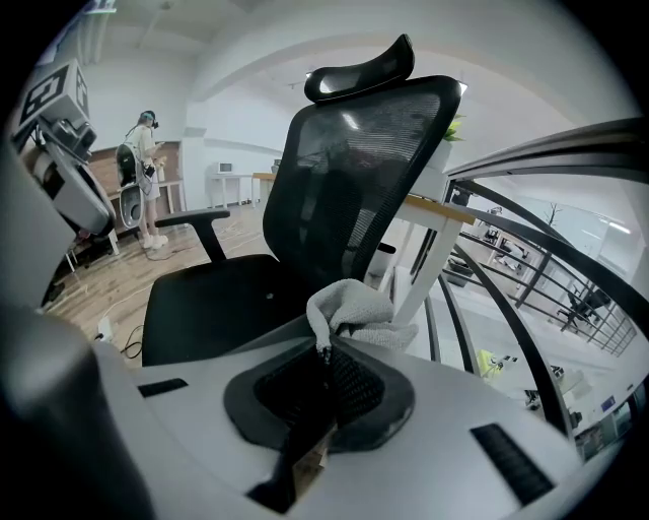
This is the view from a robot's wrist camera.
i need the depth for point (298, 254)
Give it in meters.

roughly 0.422 m

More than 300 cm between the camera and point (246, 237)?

nope

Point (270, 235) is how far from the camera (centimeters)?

roughly 52.6 cm

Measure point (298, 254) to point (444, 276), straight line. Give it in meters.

roughly 0.761 m

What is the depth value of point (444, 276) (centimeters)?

roughly 69.1 cm

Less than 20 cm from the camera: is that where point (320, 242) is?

nope

